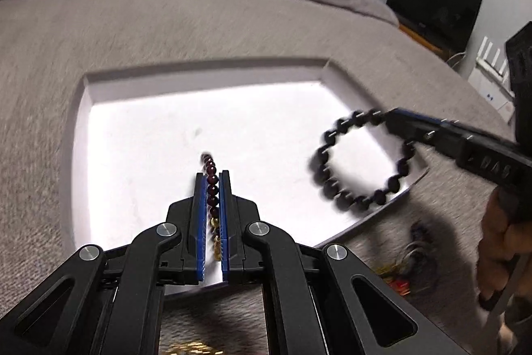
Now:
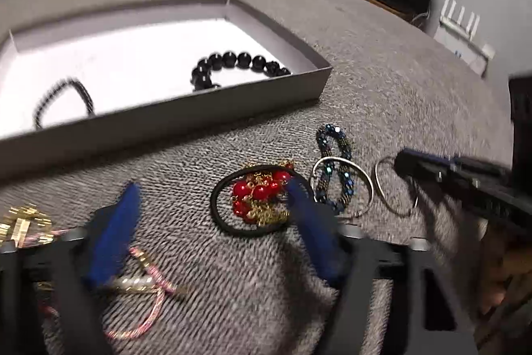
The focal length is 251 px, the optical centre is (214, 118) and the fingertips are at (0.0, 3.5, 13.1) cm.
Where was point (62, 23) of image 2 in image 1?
[145, 74]
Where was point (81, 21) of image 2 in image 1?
[167, 75]
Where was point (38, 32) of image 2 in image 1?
[117, 81]
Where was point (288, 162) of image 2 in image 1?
[395, 264]
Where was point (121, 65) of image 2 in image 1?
[238, 147]
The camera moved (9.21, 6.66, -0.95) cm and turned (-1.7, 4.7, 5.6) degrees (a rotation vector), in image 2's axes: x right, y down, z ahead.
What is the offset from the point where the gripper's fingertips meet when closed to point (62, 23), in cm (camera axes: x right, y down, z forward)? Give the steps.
Same point in image 1: (145, 74)
Lens distortion: too large to triangulate
Depth ≈ 23.1 cm
Right of the camera ≈ -17.2 cm
Down from the camera ≈ -10.8 cm
From the fingertips = (right, down, depth) - fingertips = (-17.2, -10.8, 23.1) - (0.0, 3.5, 13.1) = (-17.2, -14.3, 10.0) cm
Would the fingertips close on that exact spot? no
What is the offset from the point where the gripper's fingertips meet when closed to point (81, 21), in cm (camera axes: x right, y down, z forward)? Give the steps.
Same point in image 1: (167, 75)
Lens distortion: too large to triangulate
Depth ≈ 24.2 cm
Right of the camera ≈ -15.2 cm
Down from the camera ≈ -11.1 cm
From the fingertips = (right, down, depth) - fingertips = (-15.2, -11.1, 24.2) - (0.0, 3.5, 13.1) = (-15.2, -14.6, 11.1) cm
Would the fingertips close on that exact spot? no
